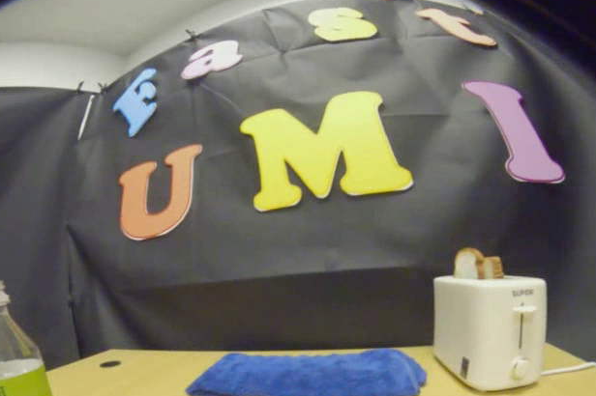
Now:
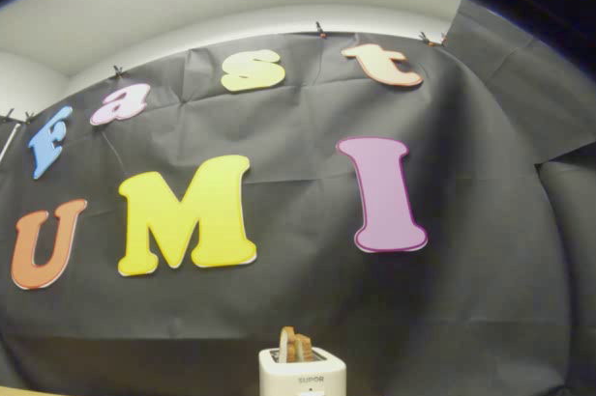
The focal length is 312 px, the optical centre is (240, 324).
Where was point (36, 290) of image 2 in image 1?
[154, 239]
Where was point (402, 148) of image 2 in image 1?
[515, 93]
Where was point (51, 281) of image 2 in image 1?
[173, 227]
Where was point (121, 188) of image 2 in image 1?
[243, 127]
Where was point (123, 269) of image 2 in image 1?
[260, 205]
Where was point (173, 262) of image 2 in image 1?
[320, 192]
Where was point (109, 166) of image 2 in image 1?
[220, 111]
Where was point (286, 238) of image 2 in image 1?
[440, 165]
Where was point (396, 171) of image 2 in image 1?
[520, 112]
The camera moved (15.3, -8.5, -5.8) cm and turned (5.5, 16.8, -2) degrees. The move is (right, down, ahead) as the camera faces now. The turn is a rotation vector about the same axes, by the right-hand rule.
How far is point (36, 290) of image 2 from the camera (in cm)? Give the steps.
Match in image 1: (154, 239)
Lens distortion: too large to triangulate
Estimated depth ≈ 76.4 cm
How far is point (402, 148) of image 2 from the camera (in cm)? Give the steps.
Match in image 1: (515, 93)
Lens distortion: too large to triangulate
Estimated depth ≈ 51.2 cm
